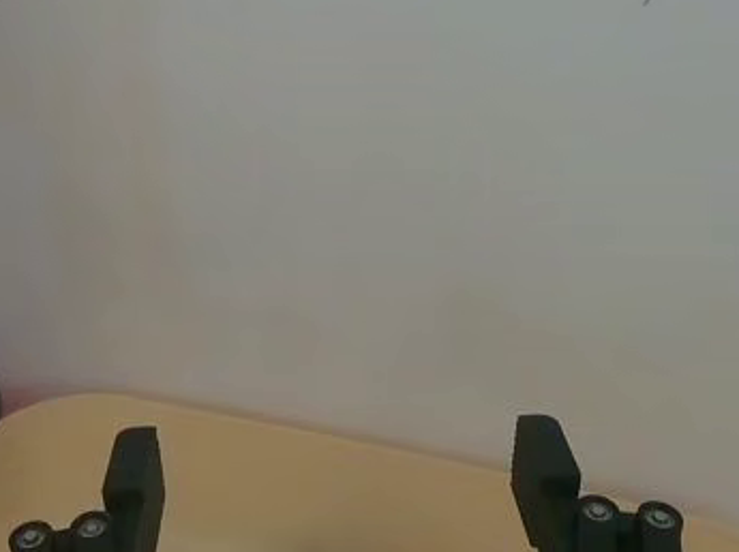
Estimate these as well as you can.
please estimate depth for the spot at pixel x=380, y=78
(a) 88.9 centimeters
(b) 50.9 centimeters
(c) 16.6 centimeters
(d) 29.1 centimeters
d
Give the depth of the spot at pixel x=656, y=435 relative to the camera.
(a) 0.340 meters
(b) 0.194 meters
a
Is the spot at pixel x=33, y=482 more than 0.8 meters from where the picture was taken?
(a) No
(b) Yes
a
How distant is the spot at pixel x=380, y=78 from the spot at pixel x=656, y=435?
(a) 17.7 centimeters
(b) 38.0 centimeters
a
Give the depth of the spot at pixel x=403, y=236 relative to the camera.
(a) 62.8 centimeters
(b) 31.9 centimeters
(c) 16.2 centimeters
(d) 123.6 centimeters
b
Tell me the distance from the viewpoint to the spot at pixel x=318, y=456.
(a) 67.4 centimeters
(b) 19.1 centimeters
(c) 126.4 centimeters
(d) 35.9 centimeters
d
